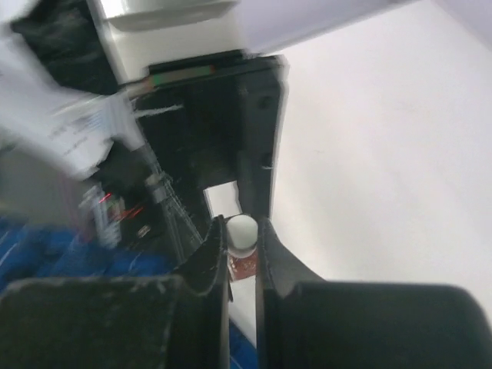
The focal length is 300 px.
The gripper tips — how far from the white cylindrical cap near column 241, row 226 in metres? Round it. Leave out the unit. 0.02
